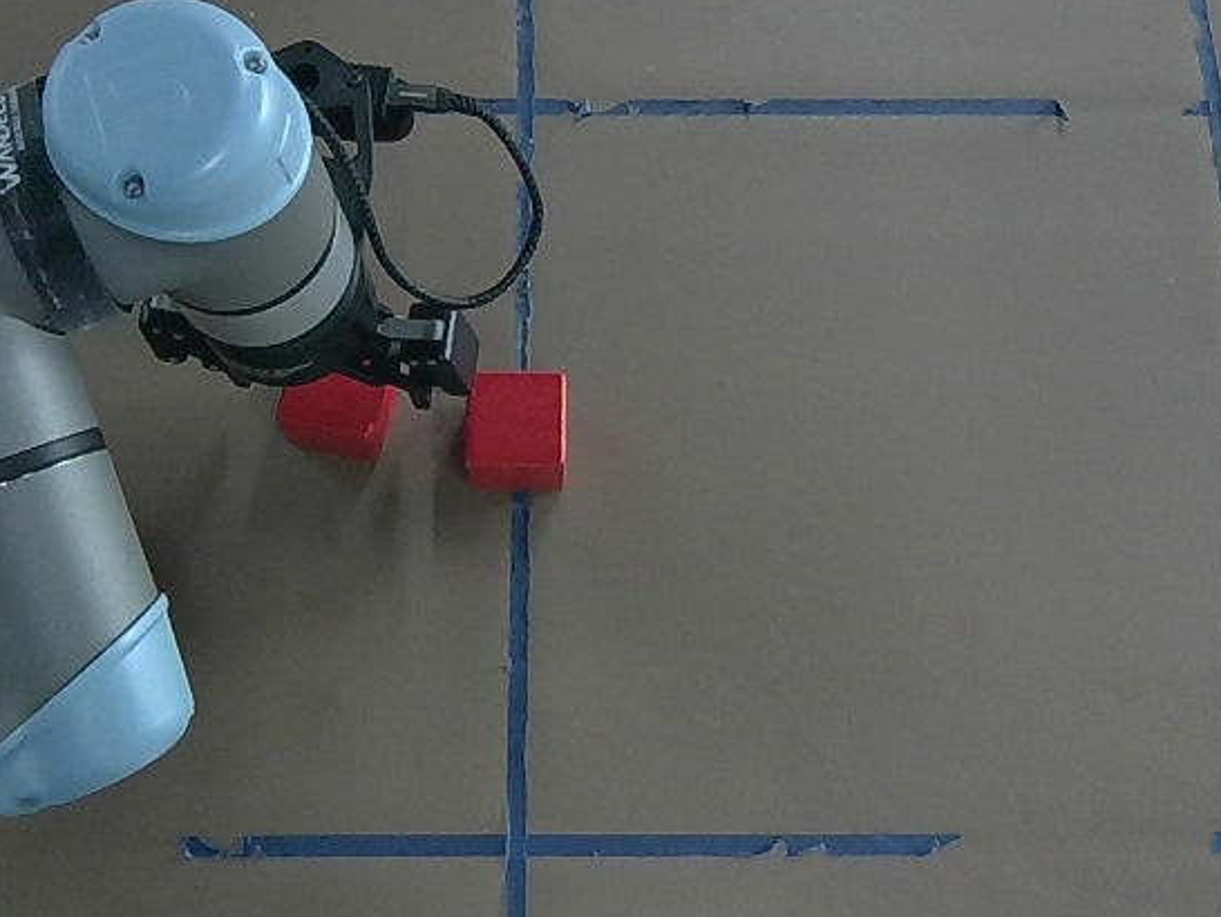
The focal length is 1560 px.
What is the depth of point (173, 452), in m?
0.827
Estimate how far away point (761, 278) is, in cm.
86.2
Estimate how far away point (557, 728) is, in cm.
77.5
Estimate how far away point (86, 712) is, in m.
0.496
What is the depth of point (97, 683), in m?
0.498
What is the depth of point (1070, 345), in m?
0.853
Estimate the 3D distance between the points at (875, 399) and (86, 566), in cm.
46.4
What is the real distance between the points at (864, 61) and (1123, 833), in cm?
43.5
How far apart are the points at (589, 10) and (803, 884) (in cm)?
49.3
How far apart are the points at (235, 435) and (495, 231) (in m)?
0.179
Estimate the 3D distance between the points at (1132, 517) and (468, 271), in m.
0.375
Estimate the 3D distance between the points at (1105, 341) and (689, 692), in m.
0.298
